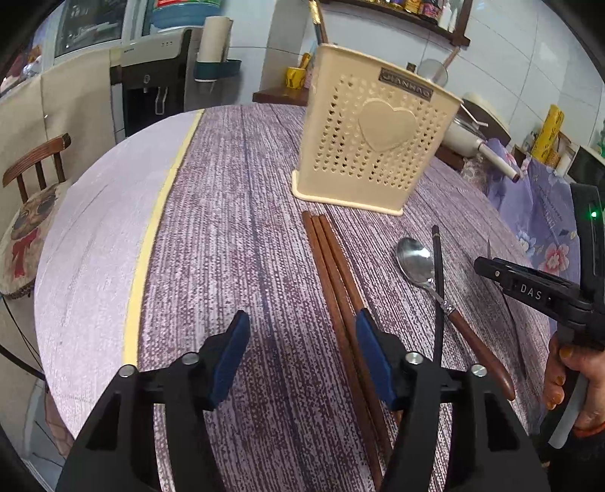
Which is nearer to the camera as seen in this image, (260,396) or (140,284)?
(260,396)

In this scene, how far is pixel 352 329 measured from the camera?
14.7 centimetres

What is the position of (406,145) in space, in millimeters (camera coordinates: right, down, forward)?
(98, -104, 188)

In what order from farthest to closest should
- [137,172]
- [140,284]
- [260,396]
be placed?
[137,172] → [140,284] → [260,396]

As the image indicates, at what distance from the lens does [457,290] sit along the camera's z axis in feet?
0.632

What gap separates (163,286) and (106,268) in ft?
0.195

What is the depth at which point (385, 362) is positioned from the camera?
0.236 feet

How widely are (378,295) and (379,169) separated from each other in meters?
0.123

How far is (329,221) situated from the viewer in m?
0.220

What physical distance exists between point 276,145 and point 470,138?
69.3cm

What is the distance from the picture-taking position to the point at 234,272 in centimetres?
16.0

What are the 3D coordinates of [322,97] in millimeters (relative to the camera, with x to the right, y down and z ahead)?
(16, -127, 157)

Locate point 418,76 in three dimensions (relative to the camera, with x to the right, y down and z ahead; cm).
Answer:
(9.6, -14.8, 13.3)

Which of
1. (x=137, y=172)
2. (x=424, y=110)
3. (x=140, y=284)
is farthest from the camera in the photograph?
(x=137, y=172)

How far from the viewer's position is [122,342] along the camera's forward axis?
0.342 feet

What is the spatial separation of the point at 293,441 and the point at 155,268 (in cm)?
14.6

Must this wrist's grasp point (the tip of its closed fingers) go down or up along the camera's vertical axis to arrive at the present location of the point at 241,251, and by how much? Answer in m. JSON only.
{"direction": "up", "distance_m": 0.037}

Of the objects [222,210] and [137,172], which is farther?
[137,172]

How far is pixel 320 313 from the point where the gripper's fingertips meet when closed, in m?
0.025

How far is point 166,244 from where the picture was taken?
162 millimetres

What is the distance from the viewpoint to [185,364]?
2.48 inches

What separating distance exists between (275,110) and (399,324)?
524 millimetres

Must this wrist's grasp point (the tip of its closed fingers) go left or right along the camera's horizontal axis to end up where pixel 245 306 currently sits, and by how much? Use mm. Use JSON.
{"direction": "left", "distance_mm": 37}

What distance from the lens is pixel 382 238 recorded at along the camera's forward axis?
0.221m

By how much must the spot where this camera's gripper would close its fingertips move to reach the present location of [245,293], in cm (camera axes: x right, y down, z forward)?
(-3.9, -0.9, 2.0)

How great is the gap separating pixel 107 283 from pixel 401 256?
23.9cm

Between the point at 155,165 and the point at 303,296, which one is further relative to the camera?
the point at 155,165
